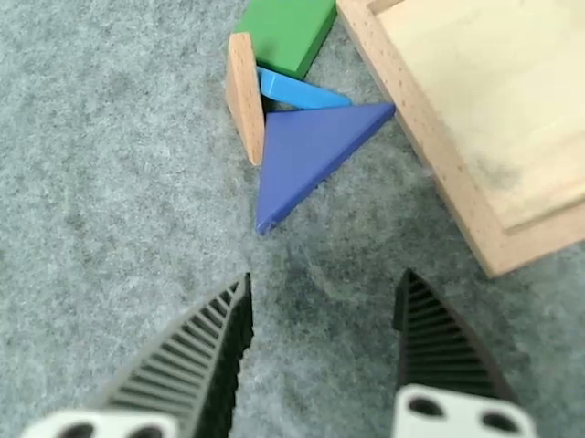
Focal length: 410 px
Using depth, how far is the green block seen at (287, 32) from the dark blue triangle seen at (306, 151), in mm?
About 47 mm, straight-line.
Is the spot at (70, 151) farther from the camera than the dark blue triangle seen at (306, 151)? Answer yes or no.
yes
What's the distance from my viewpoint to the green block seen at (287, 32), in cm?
Approximately 15.1 cm.
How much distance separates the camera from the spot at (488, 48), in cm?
It's roughly 13.7 cm from the lens.
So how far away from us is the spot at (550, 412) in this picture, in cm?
I'd estimate 11.1 cm.
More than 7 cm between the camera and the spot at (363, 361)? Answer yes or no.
yes
